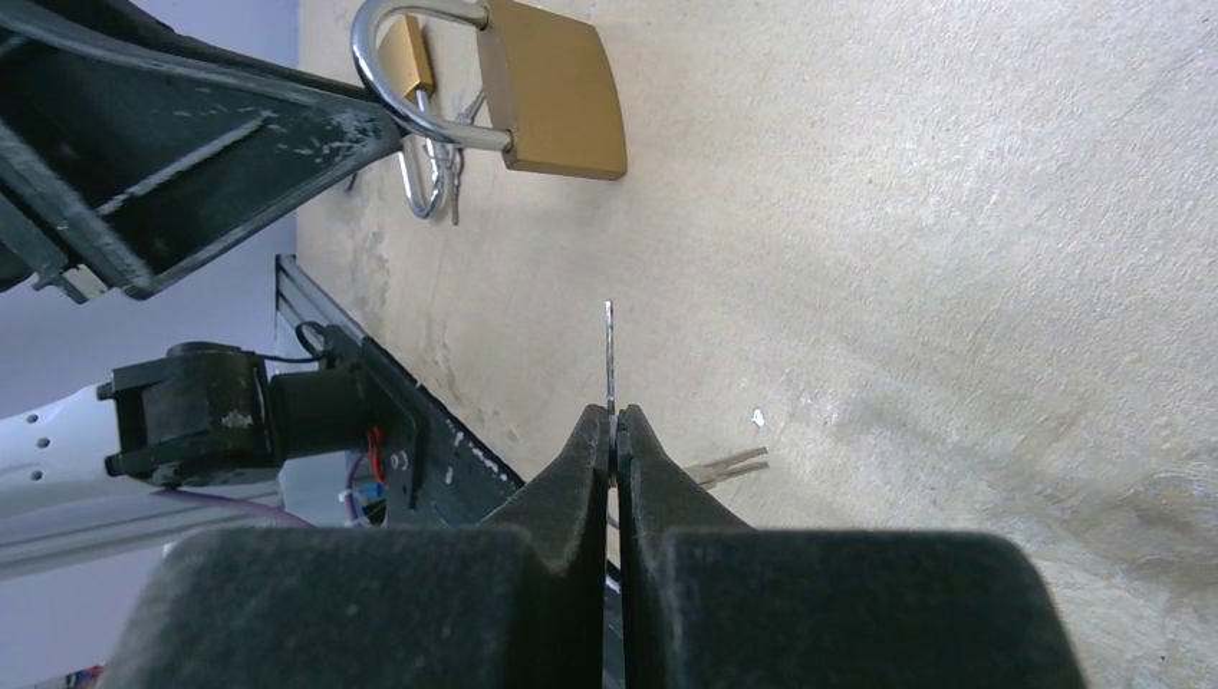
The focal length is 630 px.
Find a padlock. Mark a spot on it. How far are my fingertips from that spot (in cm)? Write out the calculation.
Where the fingertips would meet: at (613, 418), depth ≈ 15.0 cm
Padlock: at (556, 135), depth ≈ 22.9 cm
Forward = object depth − fingertip depth = 22.9 − 15.0 = 7.9 cm
Right of the fingertips ≈ -2.2 cm
Down from the fingertips ≈ -9.6 cm
Straight-line distance = √(forward² + right² + down²) = √(7.9² + (-2.2)² + (-9.6)²) = 12.6 cm
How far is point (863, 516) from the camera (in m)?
0.183
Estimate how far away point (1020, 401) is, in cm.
14.9
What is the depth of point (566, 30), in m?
0.241
